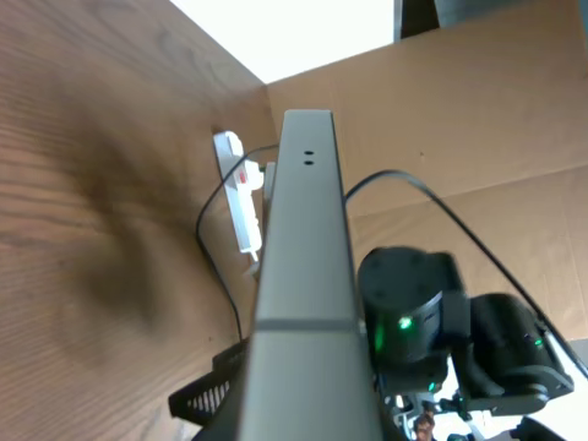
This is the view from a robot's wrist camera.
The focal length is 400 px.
Looking through the camera, pixel [532, 257] is about 36.8 inches away.
The scene depth at pixel [523, 337] is 10.9 inches.
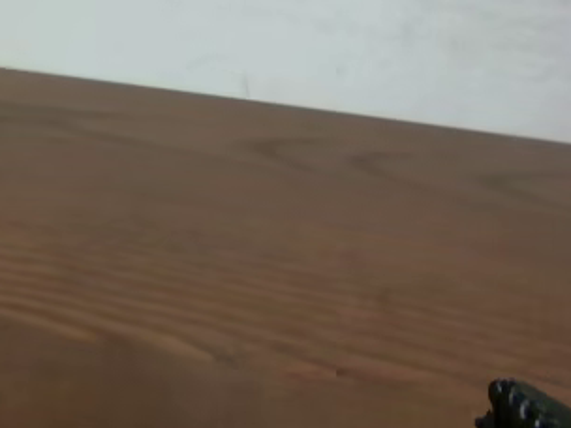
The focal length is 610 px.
Looking through the camera, pixel [562, 106] is about 24.2 inches away.
The scene depth at pixel [470, 380] is 13.4 inches.
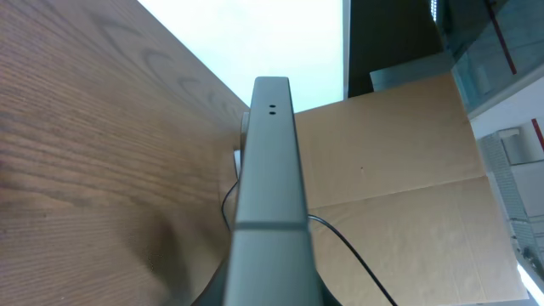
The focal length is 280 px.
Looking through the camera, pixel [333, 46] is about 28.9 inches away.
The scene depth at pixel [524, 289] is 35.2 inches.
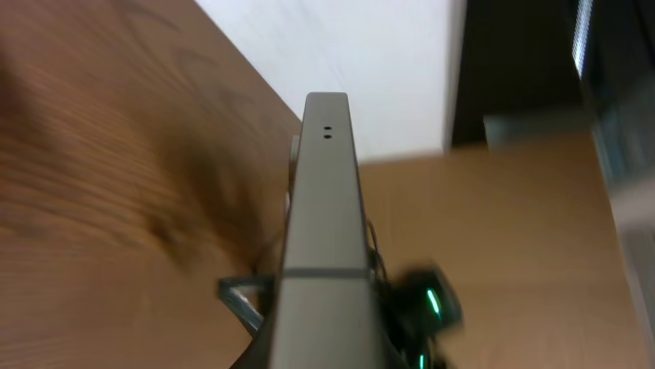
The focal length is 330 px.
Looking through the camera, pixel [245, 252] is about 21.9 inches away.
The scene depth at pixel [416, 30] is 21.8 inches.
